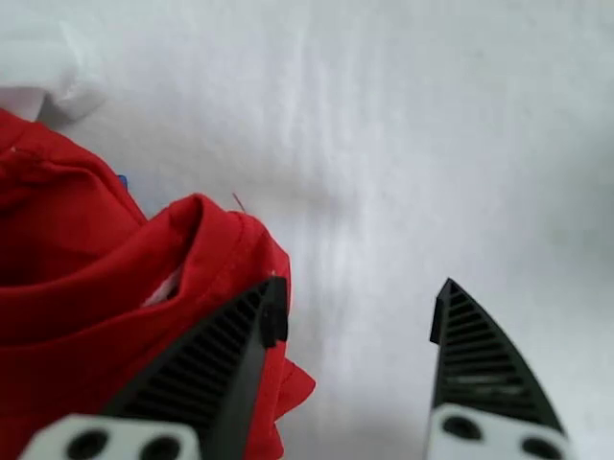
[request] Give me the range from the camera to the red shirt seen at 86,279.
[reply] The depth of the red shirt seen at 86,279 is 94 millimetres.
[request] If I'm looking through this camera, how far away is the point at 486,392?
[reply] The point at 486,392 has a depth from the camera of 84 millimetres.
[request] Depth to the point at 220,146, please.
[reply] The distance from the camera to the point at 220,146 is 154 millimetres.
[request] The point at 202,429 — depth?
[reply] The depth of the point at 202,429 is 79 millimetres.
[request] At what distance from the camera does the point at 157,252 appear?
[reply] The range from the camera to the point at 157,252 is 106 millimetres.
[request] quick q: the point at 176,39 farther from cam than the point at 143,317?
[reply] yes
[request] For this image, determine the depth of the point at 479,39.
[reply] From the viewpoint of this photo, the point at 479,39 is 138 millimetres away.
